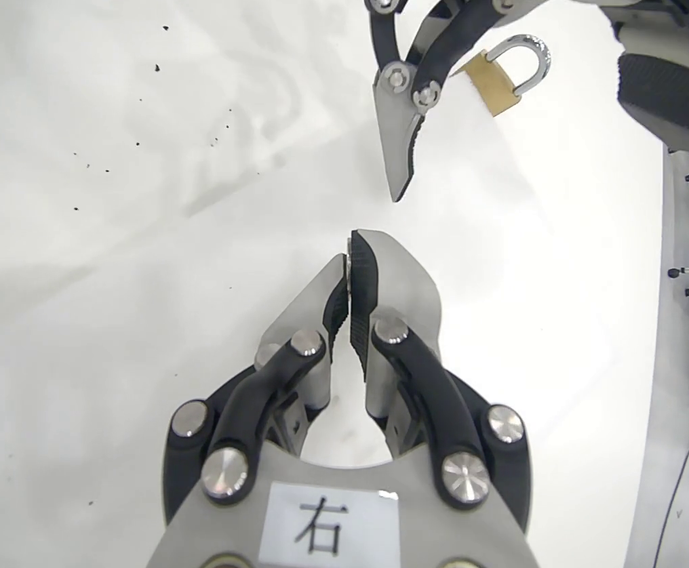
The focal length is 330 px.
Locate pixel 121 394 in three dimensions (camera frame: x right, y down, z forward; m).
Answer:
(-0.093, 0.047, 0.135)

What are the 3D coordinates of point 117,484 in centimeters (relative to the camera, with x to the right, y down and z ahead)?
(-9.4, 8.4, 13.4)

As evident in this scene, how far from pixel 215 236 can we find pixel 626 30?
19.9 cm

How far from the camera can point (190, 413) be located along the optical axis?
76 mm

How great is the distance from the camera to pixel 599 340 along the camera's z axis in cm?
29.4

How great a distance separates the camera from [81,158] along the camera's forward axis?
131mm

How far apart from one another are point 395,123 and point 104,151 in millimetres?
130

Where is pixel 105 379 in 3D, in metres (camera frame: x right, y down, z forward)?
(-0.099, 0.040, 0.133)

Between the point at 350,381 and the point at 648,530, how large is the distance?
9.456ft

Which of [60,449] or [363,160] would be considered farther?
[363,160]

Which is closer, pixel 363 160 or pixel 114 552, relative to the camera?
pixel 114 552

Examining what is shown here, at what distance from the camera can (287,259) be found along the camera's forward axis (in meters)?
0.17

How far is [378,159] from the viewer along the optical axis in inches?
7.77

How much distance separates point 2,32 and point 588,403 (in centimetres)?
45.6

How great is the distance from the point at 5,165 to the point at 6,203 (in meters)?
0.02

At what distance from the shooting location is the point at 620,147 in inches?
13.26

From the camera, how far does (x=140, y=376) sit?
13.9 cm

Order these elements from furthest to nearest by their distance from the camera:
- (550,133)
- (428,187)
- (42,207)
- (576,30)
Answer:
(576,30) → (550,133) → (428,187) → (42,207)

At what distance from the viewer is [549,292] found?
0.27m

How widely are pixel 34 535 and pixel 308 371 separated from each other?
143mm

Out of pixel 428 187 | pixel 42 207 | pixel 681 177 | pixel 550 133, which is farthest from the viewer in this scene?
pixel 681 177

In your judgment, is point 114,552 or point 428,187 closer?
point 114,552

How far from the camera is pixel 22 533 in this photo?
11.8 cm
